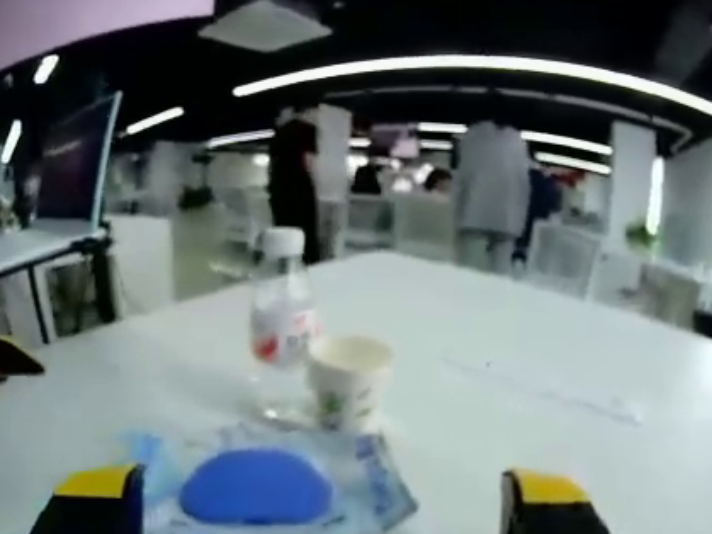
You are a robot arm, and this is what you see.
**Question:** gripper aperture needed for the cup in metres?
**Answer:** 0.06

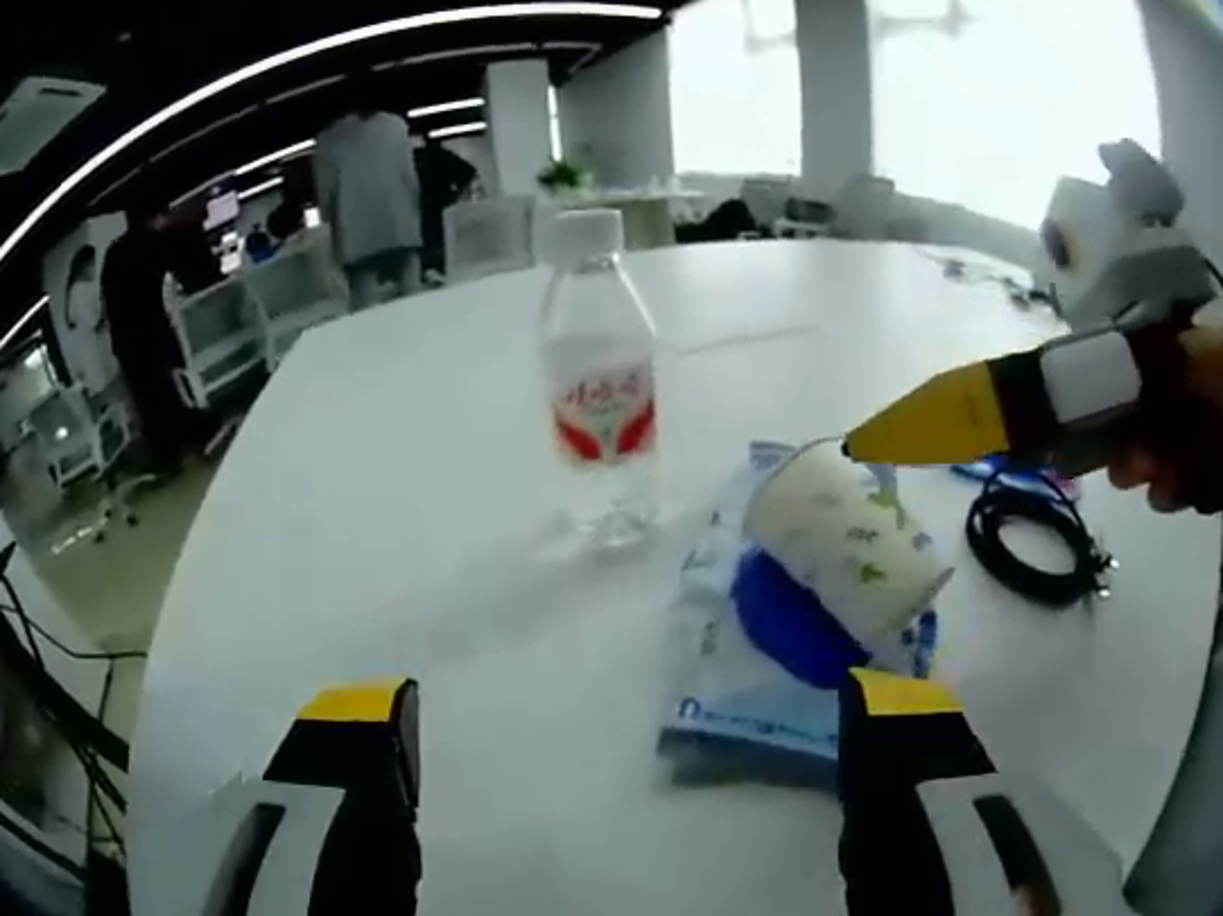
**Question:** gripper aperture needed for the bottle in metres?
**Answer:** 0.05

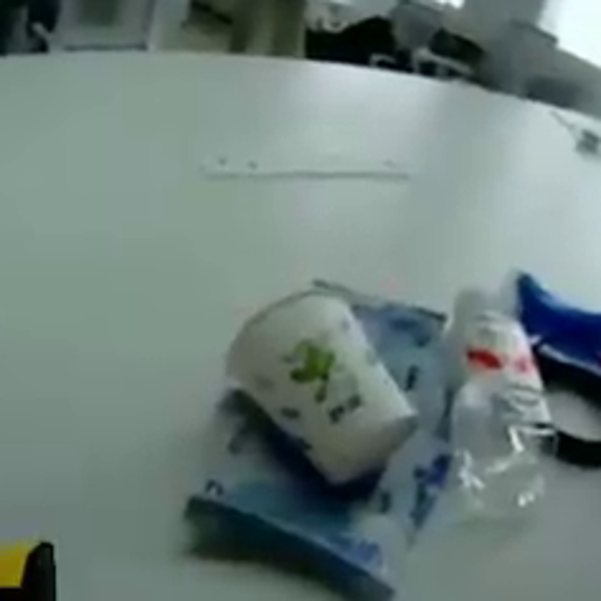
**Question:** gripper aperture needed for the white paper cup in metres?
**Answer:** 0.06

